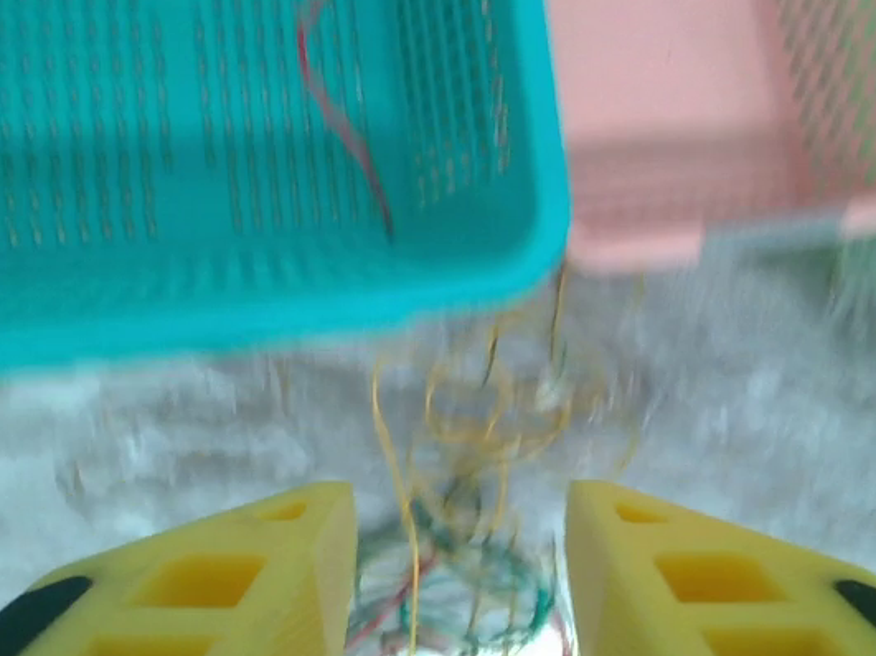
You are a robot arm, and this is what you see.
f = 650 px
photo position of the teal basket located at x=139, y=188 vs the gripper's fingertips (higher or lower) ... Higher.
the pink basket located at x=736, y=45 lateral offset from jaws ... 16.7 cm right.
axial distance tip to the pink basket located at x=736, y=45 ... 34.1 cm.
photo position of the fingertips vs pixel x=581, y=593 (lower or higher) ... Higher.
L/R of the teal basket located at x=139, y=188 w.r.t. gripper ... Left.
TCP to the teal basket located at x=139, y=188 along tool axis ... 20.1 cm.
